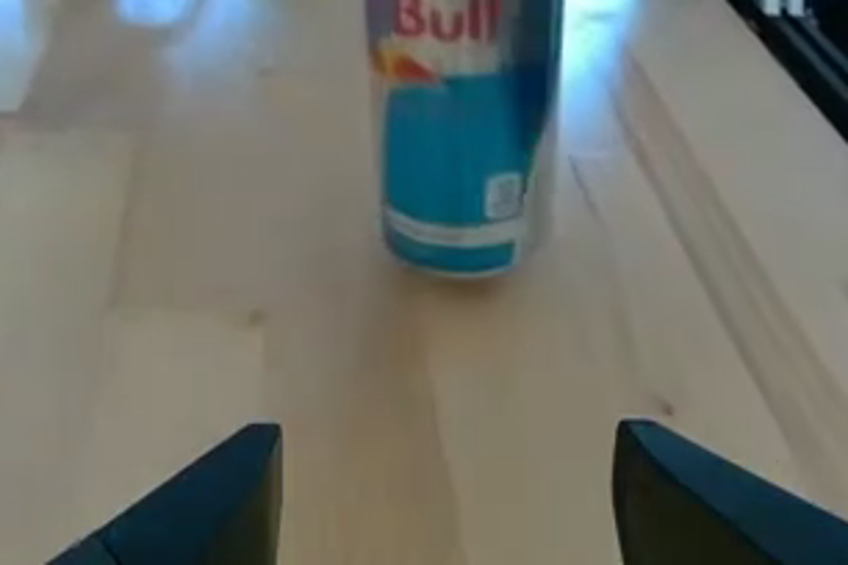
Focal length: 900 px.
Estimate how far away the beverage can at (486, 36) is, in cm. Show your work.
Actual size ≈ 5.0 cm
Opposite edges: (367, 36), (558, 36)
Apparent size = 558 − 367 = 191 px
Depth = focal length × actual size ÷ apparent size = 900 × 5.0 ÷ 191 = 23.6 cm
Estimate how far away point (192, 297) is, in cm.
27.3
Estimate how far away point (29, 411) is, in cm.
23.9
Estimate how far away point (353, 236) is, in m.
0.30
